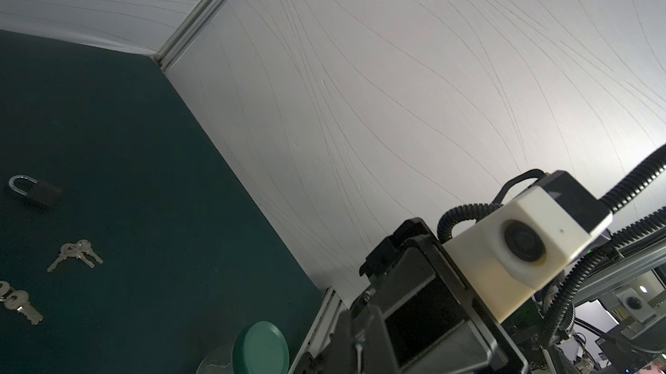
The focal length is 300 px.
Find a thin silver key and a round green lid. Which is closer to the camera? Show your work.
Thin silver key: at (18, 304), depth ≈ 32.6 cm
Round green lid: at (259, 354), depth ≈ 39.9 cm
Compare the depths: 32.6 < 39.9
Closer to the camera: thin silver key
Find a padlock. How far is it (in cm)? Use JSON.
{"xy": [44, 194], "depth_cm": 39.9}
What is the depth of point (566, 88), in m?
0.629
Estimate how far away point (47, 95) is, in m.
0.490
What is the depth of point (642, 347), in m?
0.537
